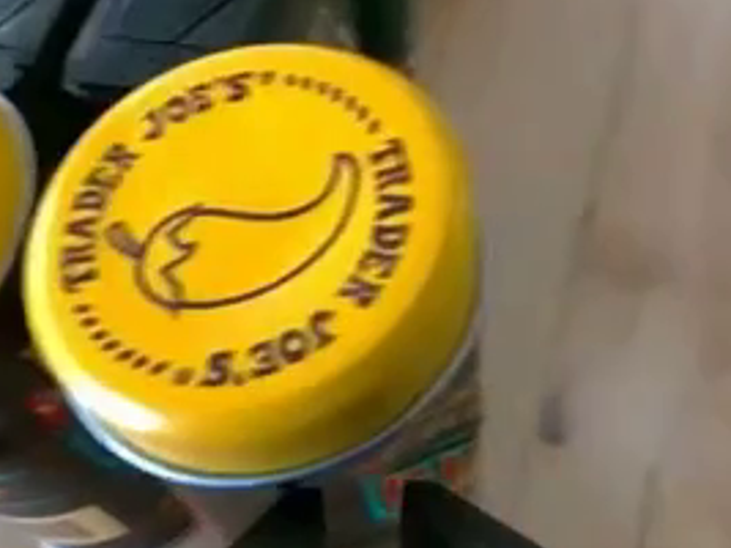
Where along the depth axis is the yellow lid at pixel (x=255, y=234), counting from the camera? Measure in cm. Answer: 8.7 cm
I need the width of the yellow lid at pixel (x=255, y=234). Measure in cm. Answer: 4.6 cm
